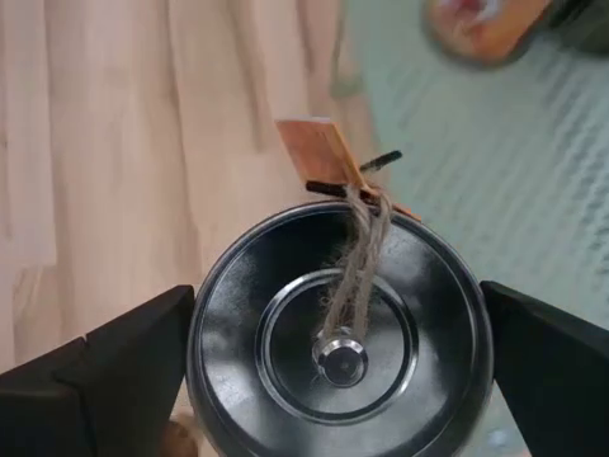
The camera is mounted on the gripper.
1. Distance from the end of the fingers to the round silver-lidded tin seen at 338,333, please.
0.5 inches.
